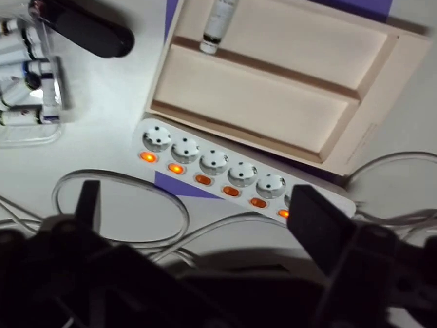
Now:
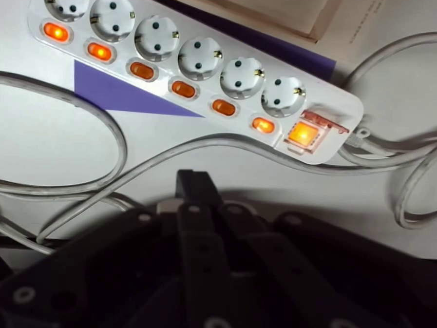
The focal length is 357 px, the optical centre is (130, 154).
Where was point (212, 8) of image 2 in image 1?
[250, 142]
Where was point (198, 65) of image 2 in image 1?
[240, 174]
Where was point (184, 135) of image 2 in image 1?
[229, 212]
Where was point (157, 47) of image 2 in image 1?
[213, 163]
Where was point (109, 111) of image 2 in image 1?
[178, 196]
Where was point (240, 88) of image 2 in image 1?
[270, 188]
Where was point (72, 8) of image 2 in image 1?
[158, 140]
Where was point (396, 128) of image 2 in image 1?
[386, 210]
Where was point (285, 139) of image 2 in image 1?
hidden
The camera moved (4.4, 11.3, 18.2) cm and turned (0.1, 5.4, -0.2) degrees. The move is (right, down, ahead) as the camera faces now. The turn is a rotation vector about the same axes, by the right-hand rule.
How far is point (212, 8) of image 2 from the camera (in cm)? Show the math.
Same point in image 1: (250, 142)
Lens distortion: small
With the camera's turn undone = (250, 142) rotated by (-0.1, -5.4, 0.2) degrees = (214, 143)
Disparity in y = 143 - 8 = 135 px
Pixels from centre = 143 - 154 = -11 px
Depth = (focal length * move down - pixels from centre * move ahead) / disparity = (357 * 11.3 - (-11) * 18.2) / 135 = (4034.1 - (-200.2)) / 135 = 4234.3 / 135 = 31.4 cm
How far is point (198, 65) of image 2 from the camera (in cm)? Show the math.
Same point in image 1: (240, 174)
Lens distortion: small
With the camera's turn undone = (240, 174) rotated by (-0.1, -5.4, 0.2) degrees = (204, 174)
Disparity in y = 174 - 65 = 109 px
Pixels from centre = 174 - 154 = 20 px
Depth = (focal length * move down - pixels from centre * move ahead) / disparity = (357 * 11.3 - 20 * 18.2) / 109 = (4034.1 - 364) / 109 = 3670.1 / 109 = 33.7 cm
